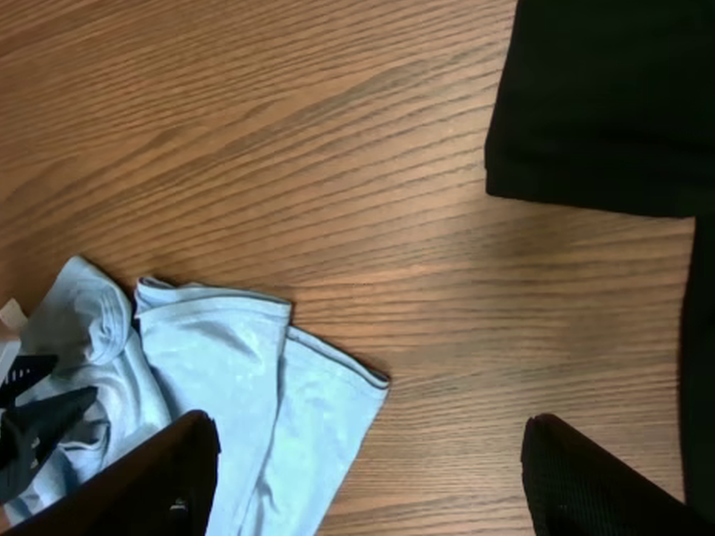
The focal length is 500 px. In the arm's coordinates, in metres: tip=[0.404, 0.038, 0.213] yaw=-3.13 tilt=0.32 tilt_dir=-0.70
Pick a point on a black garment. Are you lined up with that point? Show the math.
Black garment: at (683, 97)
Spot straight below the gripper: (458, 238)
Gap right in the image ≈ 0.110 m
Gap up in the image ≈ 0.080 m
Image right, in the arm's axes = (cos(yaw), sin(yaw)) = (cos(-3.13), sin(-3.13)) = (-1.000, -0.012)
Image up, in the arm's axes = (-sin(yaw), cos(yaw)) = (0.012, -1.000)
Move = gap right * image right + gap up * image up = 0.110 * (-1.000, -0.012) + 0.080 * (0.012, -1.000) = (-0.109, -0.081) m
New position = tip + move = (0.404, 0.038) + (-0.109, -0.081) = (0.295, -0.043) m
Length of the move = sqrt((-0.109)^2 + (-0.081)^2) = 0.136 m
Lined up (within 0.02 m)? 0.136 >= 0.02, so no
